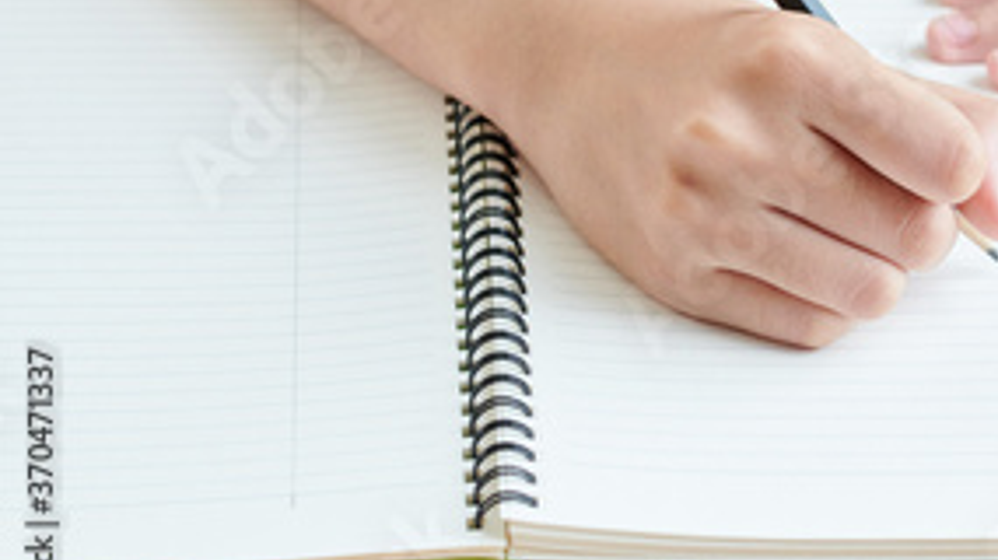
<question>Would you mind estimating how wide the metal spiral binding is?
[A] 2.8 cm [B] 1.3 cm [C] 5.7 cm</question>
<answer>B</answer>
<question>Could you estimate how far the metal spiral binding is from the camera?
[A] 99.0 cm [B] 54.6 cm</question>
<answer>B</answer>
